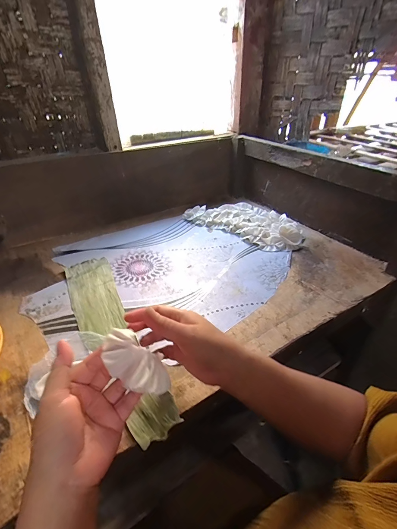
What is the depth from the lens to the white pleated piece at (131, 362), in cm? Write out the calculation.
Edge pixels: (104, 337), (166, 391)
Actual size parallel to the image plane: about 7.9 cm
Size in pixels = sqrt((166 - 104)^2 + (391 - 337)^2) = 82 px
Focal length: about 280 px
Distance = focal length * actual size / size in pixels = 280 * 7.9 / 82 = 27.0 cm
